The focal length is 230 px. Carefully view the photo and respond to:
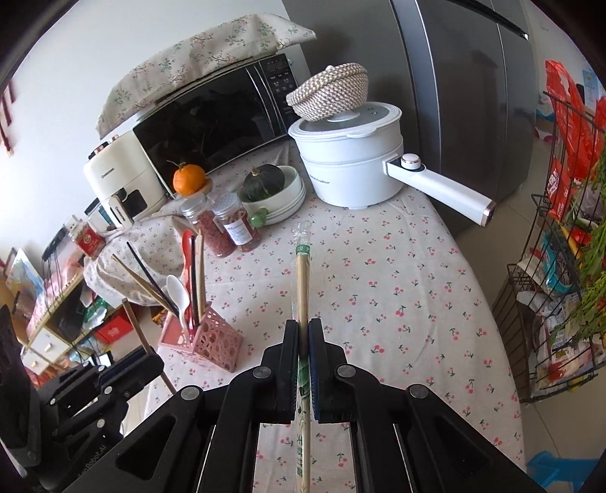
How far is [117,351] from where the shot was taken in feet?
2.757

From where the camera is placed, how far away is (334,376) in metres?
0.077

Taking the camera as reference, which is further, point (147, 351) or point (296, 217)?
point (296, 217)

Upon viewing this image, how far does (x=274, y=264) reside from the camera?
448 mm

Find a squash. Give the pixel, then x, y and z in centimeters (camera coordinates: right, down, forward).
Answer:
[265, 184], at (-8.4, -17.8, 47.9)

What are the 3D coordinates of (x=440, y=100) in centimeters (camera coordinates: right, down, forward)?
(28.5, -34.9, 33.5)

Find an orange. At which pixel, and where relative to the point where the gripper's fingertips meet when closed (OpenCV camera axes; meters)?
(188, 179), offset (-0.267, -0.236, 0.333)

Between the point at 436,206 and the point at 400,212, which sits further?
the point at 436,206

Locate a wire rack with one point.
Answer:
(561, 303)

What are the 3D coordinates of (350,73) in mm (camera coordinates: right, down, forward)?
(82, -345, 306)

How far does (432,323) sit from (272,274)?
289 mm

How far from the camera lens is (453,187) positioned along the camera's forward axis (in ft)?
0.946

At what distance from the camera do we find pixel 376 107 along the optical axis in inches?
15.72

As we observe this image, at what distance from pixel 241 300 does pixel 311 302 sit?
0.439 ft

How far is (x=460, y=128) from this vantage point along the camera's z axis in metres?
0.398

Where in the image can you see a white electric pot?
(349, 167)

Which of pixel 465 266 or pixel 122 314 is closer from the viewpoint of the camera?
pixel 465 266

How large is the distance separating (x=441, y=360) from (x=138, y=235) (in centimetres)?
82.1

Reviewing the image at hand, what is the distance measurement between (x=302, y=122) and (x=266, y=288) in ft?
1.186

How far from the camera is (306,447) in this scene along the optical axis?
112mm

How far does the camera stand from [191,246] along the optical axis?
0.920ft
